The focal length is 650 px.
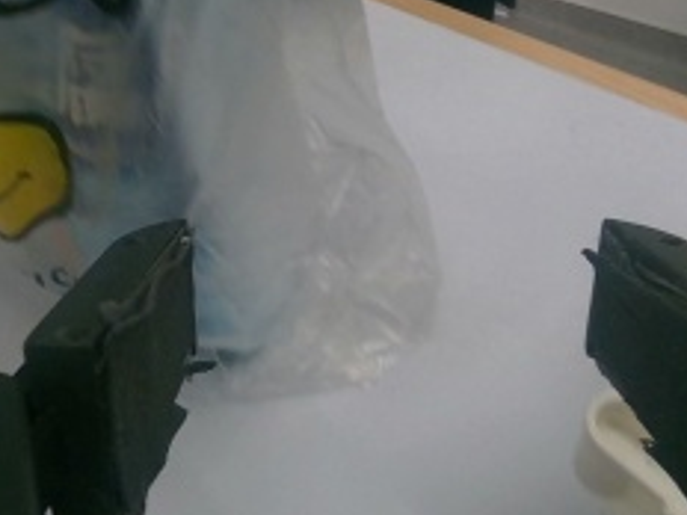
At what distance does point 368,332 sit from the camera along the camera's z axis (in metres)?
0.29

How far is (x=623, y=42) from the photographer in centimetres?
169.4

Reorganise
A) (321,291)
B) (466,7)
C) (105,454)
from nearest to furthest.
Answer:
1. (105,454)
2. (321,291)
3. (466,7)

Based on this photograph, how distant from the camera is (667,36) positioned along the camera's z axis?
1615 millimetres

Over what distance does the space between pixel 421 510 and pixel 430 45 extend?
363mm

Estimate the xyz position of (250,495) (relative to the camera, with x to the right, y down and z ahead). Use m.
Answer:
(-0.036, 0.091, 0.251)

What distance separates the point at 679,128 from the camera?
1.310 ft

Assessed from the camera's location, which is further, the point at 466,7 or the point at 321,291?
the point at 466,7

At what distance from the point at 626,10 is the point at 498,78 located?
1.47m

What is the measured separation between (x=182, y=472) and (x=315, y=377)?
6.6 centimetres

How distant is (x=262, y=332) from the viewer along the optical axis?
274mm

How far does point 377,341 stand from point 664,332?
8.48 inches

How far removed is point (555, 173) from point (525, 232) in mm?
57

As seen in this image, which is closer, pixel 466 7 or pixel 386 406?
pixel 386 406

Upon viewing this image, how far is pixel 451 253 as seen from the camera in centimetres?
33.5

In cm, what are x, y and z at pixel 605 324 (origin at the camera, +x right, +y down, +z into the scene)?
(3.9, 1.0, 9.5)

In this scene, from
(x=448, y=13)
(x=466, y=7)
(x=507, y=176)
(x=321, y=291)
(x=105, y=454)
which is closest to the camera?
(x=105, y=454)

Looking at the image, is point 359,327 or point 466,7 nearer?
point 359,327

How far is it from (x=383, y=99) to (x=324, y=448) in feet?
0.86

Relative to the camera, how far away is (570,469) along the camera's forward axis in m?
0.25

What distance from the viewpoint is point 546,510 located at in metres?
0.24

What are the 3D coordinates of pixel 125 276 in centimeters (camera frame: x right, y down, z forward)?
(-2.6, 0.2, 7.8)

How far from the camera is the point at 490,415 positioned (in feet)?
0.88
